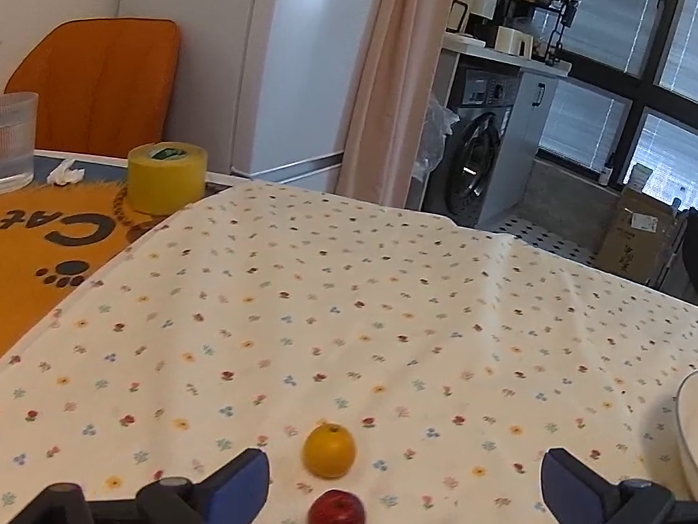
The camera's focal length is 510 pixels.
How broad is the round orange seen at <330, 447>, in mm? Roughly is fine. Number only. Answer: 25
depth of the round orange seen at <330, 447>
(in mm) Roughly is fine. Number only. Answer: 232
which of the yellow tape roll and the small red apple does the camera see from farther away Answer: yellow tape roll
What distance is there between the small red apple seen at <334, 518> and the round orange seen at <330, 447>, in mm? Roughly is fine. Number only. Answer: 39
